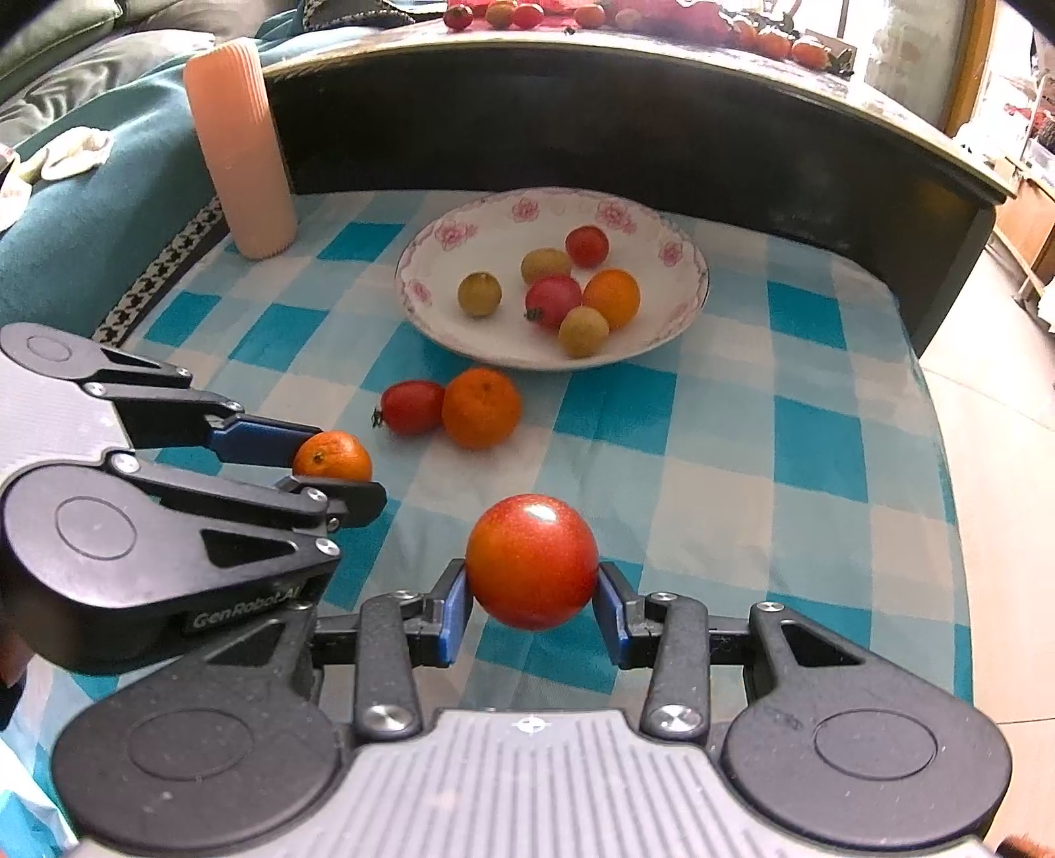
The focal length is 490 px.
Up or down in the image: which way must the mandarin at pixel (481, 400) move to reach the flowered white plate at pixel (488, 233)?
up
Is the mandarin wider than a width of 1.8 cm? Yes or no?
yes
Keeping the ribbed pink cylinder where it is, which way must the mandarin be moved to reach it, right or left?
left
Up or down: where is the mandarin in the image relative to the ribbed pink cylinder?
down
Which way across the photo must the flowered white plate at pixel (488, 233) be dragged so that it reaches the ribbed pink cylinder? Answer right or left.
left
